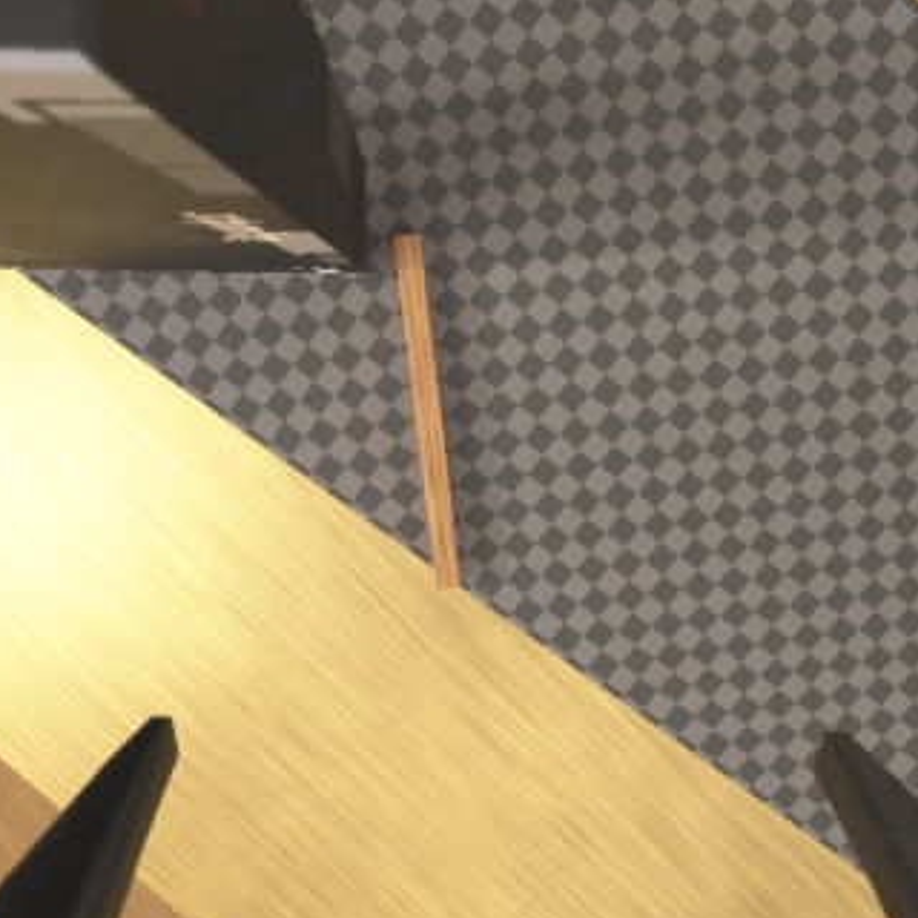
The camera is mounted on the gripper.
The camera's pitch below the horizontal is 80 deg.
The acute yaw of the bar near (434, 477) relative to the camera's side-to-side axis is 84 deg.
